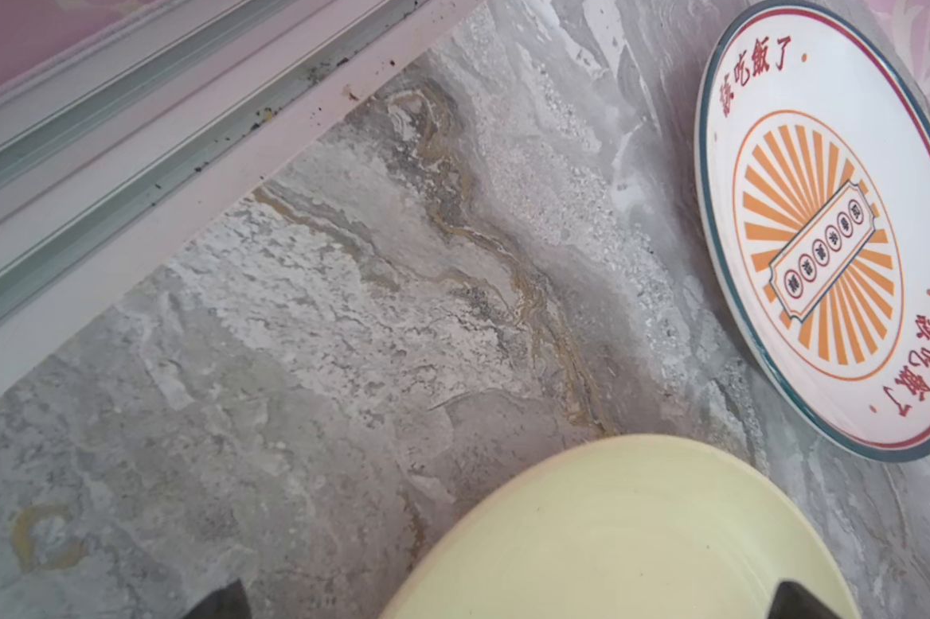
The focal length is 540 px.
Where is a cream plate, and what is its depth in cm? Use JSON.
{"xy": [829, 201], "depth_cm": 26.5}
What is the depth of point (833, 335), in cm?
24.6
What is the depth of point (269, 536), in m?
0.13
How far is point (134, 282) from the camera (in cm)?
13.1
